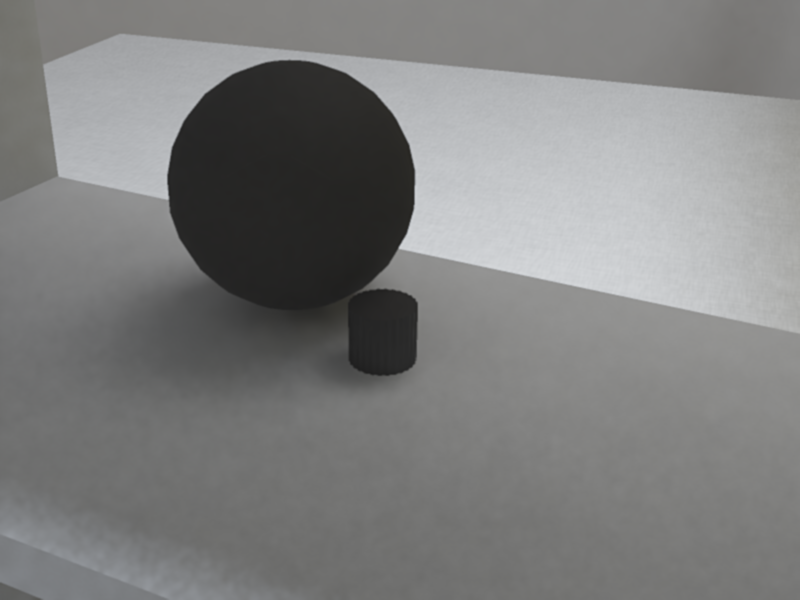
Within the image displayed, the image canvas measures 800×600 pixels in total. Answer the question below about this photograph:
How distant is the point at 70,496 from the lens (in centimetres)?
21.8

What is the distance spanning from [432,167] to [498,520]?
2.925 ft

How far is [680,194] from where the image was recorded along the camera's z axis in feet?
3.378

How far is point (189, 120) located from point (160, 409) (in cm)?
7.5

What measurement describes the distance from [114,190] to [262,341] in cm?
12.5

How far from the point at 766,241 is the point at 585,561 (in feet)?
2.589

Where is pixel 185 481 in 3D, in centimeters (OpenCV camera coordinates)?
(-4.5, 3.8, 22.3)

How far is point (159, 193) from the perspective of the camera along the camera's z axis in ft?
3.309

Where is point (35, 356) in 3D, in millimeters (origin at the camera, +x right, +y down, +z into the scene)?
(-93, 14, 269)

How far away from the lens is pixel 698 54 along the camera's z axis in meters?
2.925

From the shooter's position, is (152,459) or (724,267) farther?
(724,267)

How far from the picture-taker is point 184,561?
0.201 metres

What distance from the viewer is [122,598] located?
0.198 meters

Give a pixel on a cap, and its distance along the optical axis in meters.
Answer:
(382, 332), 0.257 meters

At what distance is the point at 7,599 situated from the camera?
0.408 meters

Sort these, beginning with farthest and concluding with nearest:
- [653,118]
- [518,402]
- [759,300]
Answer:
[653,118] > [759,300] > [518,402]

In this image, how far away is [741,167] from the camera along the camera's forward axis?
1102mm

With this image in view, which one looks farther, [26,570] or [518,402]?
[518,402]
